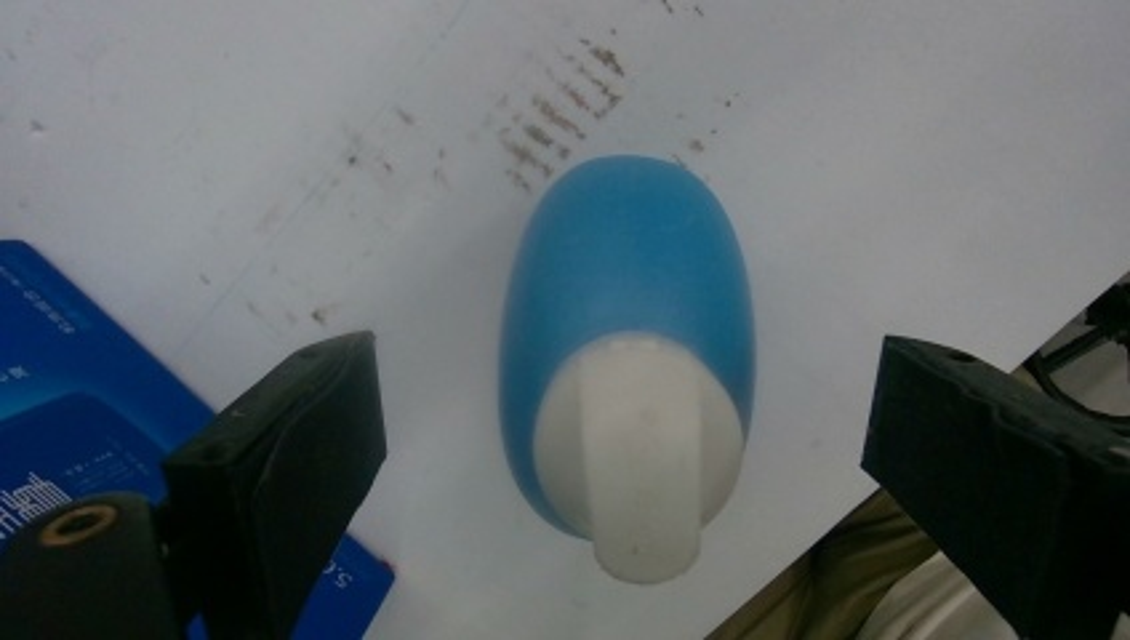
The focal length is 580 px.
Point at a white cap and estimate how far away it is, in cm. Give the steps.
Location: (638, 441)
Opposite edges: (568, 364), (701, 523)
Size in pixels = √((701 − 568)² + (523 − 364)²) = 207 px
Real size ≈ 3.2 cm
Depth = focal length × real size ÷ size in pixels = 580 × 3.2 ÷ 207 = 9.0 cm
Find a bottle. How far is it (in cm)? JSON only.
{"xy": [624, 358], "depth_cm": 9.3}
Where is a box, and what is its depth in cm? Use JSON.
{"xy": [99, 412], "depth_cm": 23.7}
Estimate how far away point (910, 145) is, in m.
0.260
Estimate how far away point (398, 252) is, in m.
0.274
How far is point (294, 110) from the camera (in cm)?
26.4
